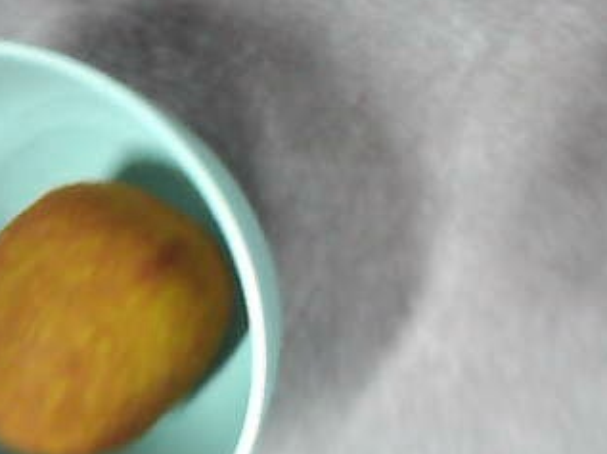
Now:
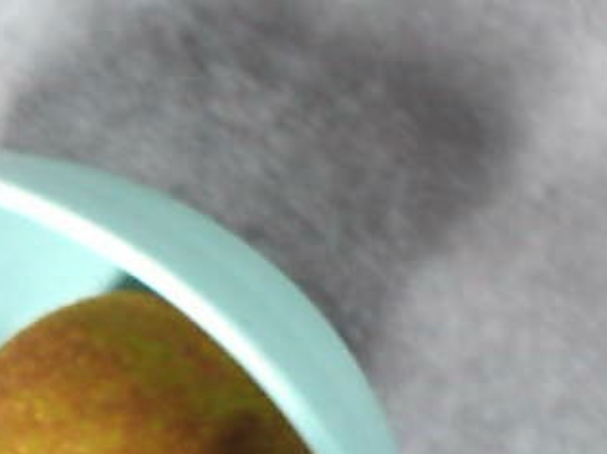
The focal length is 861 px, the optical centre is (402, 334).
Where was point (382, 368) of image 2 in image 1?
[275, 233]
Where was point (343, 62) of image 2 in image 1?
[230, 35]
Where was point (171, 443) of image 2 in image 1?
[130, 240]
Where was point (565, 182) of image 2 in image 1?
[368, 91]
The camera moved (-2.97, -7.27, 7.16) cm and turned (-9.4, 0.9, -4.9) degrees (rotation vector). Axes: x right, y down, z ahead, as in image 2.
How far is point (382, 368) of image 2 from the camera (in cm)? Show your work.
Same point in image 1: (275, 233)
Lens distortion: small
Corrected for the turn = (275, 233) rotated by (9.4, -0.9, 4.9) degrees = (272, 74)
Disparity in y = 74 − 368 = -294 px
Pixels from centre = 74 − 334 = -260 px
Depth = (focal length × move down − pixels from centre × move ahead) / disparity = (861 × (-7.27) − (-260) × 7.16) / (-294) = (-6259.47 − (-1861.6)) / (-294) = -4397.87 / (-294) = 15.0 cm
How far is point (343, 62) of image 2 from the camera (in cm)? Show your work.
Same point in image 1: (230, 35)
Lens distortion: small
Corrected for the turn = (230, 35) rotated by (9.4, -0.9, 4.9) degrees = (237, -151)
Disparity in y = -151 − 62 = -213 px
Pixels from centre = -151 − 334 = -485 px
Depth = (focal length × move down − pixels from centre × move ahead) / disparity = (861 × (-7.27) − (-485) × 7.16) / (-213) = (-6259.47 − (-3472.6)) / (-213) = -2786.87 / (-213) = 13.1 cm
